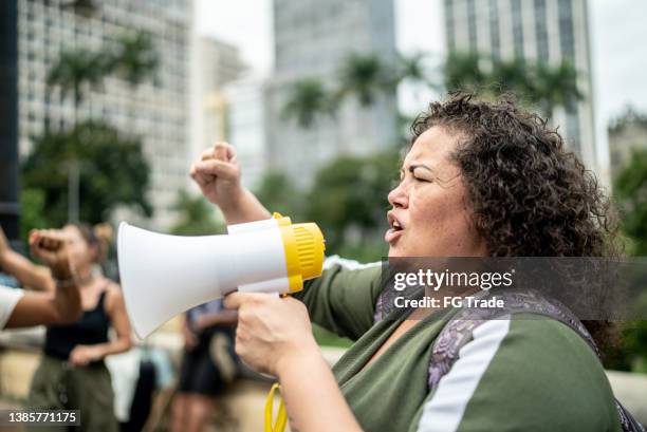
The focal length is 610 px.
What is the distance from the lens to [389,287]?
1.43m

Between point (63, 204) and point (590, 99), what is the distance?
35.5 meters

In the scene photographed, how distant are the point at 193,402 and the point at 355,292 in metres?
3.07

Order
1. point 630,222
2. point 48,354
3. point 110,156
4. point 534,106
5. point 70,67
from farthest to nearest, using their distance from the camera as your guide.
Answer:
point 70,67
point 110,156
point 630,222
point 48,354
point 534,106

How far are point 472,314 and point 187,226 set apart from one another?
58.8 meters

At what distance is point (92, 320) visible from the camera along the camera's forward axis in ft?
11.7

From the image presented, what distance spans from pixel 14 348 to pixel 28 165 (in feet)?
107

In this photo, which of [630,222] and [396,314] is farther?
[630,222]

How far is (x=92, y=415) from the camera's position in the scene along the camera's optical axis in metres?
3.18

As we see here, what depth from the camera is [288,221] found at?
1221mm

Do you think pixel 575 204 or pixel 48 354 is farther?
pixel 48 354

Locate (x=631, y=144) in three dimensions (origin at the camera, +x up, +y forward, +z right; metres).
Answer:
(2.57, 21.69, 11.02)

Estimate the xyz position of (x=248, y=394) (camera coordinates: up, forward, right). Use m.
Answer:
(-1.32, 4.48, -0.55)

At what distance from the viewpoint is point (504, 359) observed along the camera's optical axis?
35.6 inches

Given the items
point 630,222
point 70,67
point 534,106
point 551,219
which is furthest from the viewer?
point 70,67

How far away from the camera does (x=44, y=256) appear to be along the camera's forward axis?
2.19m

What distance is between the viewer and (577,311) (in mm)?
1161

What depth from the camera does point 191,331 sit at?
14.5 feet

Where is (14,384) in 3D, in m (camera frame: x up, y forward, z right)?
(-1.67, 5.99, -3.05)

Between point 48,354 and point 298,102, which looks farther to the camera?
point 298,102

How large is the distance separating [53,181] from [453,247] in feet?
119

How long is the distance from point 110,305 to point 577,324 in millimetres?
3169

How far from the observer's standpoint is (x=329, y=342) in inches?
328
